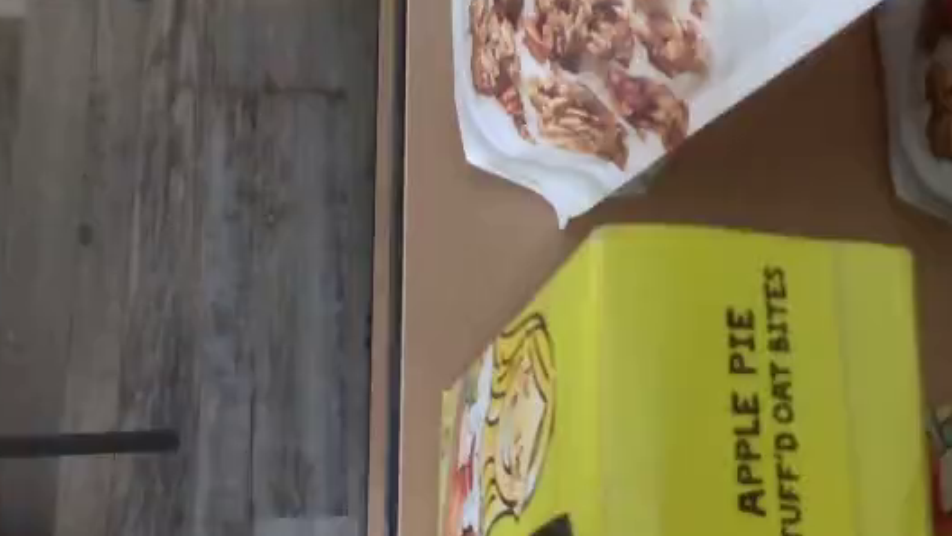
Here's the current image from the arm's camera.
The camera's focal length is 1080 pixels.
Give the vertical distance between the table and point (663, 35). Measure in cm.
10.4 cm
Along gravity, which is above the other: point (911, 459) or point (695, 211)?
Point (911, 459)
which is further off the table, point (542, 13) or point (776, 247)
Point (776, 247)
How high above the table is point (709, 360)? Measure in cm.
15.3 cm
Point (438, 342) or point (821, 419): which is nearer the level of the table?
Point (438, 342)
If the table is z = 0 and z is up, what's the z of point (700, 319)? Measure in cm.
15.3 cm
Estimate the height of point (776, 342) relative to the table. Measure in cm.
15.3 cm
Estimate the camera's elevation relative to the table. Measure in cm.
29.3 cm
